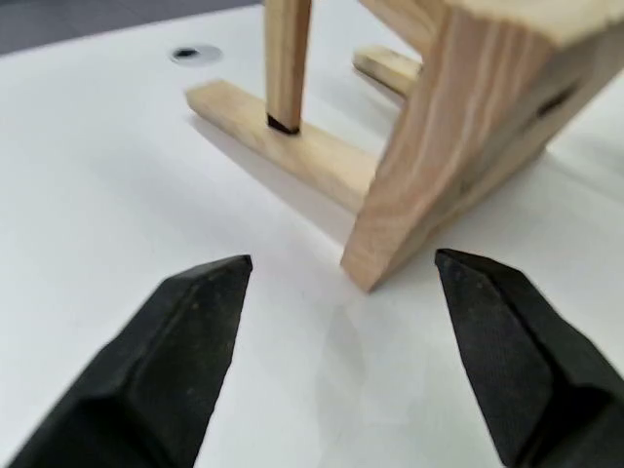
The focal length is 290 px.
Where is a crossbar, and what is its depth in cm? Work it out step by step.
Position in the image: (286, 59)
Edge pixels: (265, 67), (305, 67)
Size in the image = 305 - 265 = 40 px
Physical size: about 2.6 cm
Depth = focal length * physical size / size in the image = 290 * 2.6 / 40 = 18.9 cm
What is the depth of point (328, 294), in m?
0.168
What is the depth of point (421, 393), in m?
0.140
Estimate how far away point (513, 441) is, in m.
0.061
